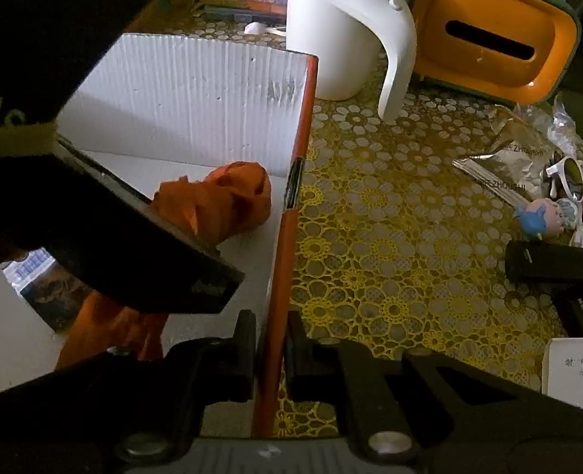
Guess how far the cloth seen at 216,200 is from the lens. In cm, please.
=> About 21.7cm.
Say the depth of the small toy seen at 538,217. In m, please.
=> The depth is 0.280m.
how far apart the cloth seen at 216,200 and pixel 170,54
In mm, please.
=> My estimate is 94mm.
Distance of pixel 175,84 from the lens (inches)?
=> Its depth is about 9.4in.
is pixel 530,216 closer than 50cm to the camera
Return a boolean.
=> true
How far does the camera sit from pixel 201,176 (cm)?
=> 28.7cm, roughly.
